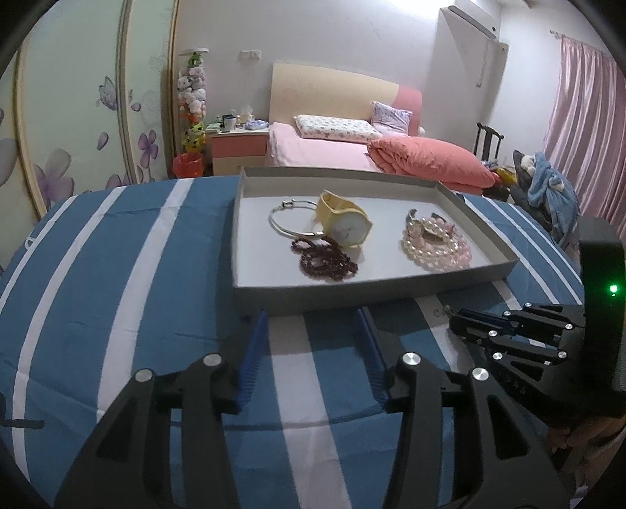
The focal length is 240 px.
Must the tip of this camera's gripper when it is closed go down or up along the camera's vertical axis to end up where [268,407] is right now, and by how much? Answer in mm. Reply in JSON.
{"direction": "down", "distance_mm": 55}

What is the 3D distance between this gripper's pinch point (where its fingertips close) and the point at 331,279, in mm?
75

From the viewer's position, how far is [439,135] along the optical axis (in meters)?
2.137

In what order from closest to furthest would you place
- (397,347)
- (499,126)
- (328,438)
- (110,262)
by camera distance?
(397,347), (328,438), (110,262), (499,126)

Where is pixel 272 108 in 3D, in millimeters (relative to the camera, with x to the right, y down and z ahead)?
(-326, -1203, 1689)

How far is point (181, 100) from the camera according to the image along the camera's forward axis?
1.359m

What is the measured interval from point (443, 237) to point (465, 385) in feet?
0.749

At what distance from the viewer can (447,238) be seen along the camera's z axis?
25.4 centimetres

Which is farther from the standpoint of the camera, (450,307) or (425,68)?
(425,68)

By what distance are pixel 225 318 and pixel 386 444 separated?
5.45 inches

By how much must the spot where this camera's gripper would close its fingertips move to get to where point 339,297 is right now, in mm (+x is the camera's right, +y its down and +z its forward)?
(20, -5, 37)

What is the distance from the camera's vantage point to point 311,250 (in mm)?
218

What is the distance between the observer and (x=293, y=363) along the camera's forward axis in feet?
0.472

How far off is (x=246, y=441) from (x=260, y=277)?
0.128 metres

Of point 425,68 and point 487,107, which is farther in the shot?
point 487,107

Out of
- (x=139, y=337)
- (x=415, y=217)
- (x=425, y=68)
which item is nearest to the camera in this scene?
(x=139, y=337)

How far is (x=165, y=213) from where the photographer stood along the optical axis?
0.250 m

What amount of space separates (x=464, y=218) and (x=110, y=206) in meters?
0.525

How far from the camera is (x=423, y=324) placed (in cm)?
17.7

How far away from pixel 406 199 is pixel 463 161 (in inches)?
43.71

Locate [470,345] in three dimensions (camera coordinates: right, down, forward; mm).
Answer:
(135, 77, 162)

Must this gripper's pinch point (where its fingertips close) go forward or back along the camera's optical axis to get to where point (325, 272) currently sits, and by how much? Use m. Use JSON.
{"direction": "forward", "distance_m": 0.074}

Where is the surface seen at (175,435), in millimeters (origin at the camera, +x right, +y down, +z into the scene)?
(-79, 104, 92)

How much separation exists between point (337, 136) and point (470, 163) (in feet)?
3.060

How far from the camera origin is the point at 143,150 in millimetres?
1163

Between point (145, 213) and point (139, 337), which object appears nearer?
point (139, 337)

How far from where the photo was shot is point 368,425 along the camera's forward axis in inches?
4.57
